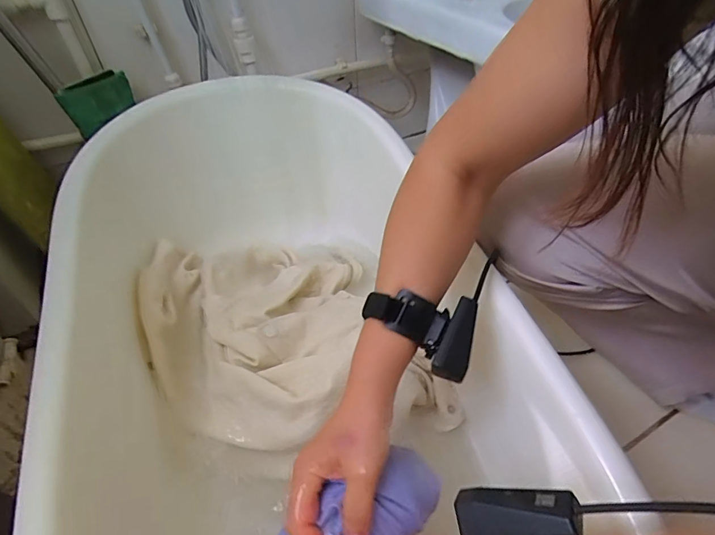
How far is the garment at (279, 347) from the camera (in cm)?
58.6
